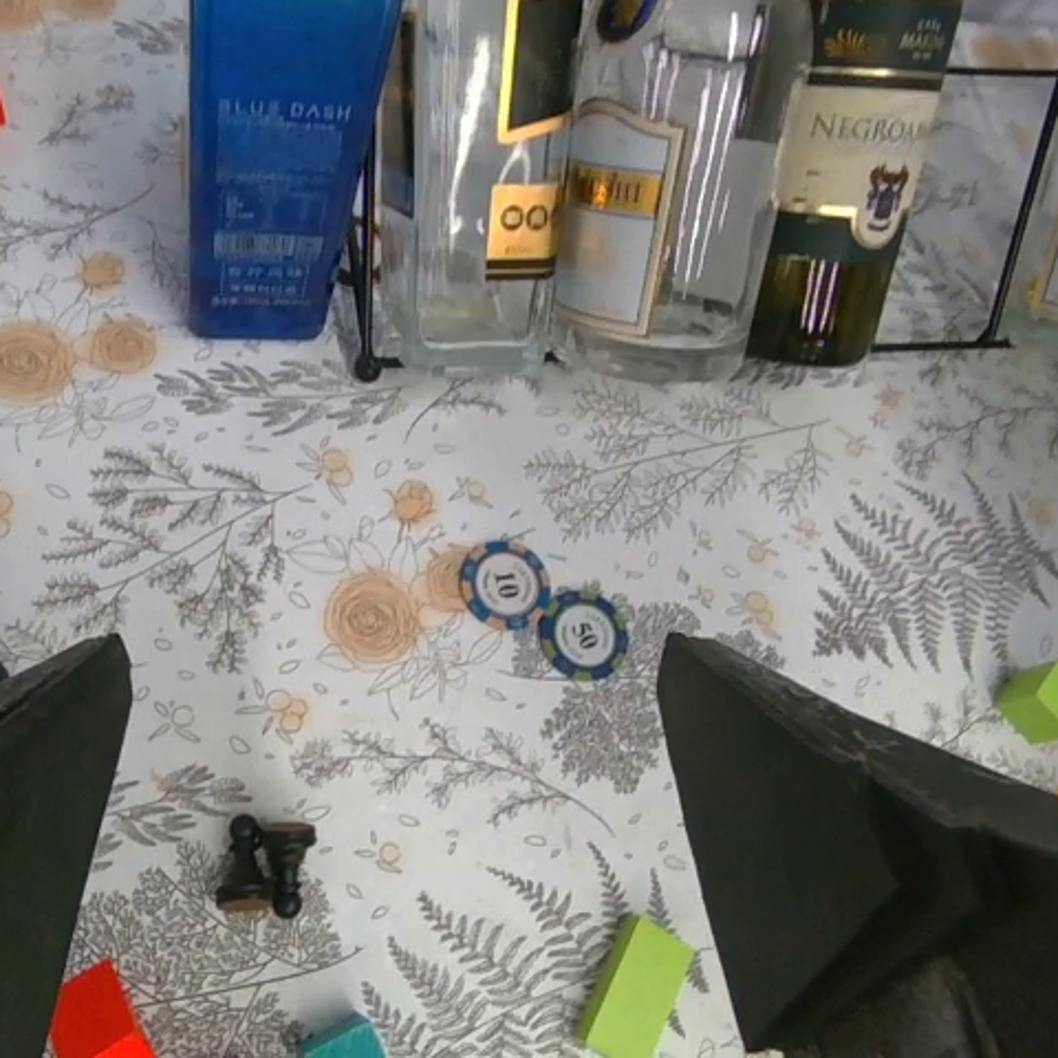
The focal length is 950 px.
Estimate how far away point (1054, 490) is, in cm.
49.6
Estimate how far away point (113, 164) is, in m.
0.443
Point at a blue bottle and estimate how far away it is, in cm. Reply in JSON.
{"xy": [289, 56], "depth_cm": 28.0}
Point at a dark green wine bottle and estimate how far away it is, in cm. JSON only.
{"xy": [854, 148], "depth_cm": 38.6}
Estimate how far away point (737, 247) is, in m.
0.392
